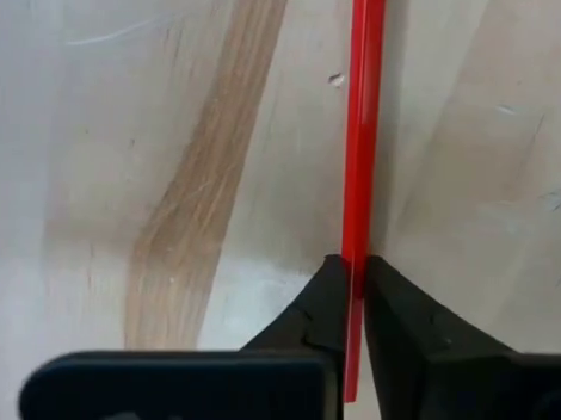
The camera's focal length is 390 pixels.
### Fingertips to the thin red pencil at <353, 248>, what's the distance?
12 mm

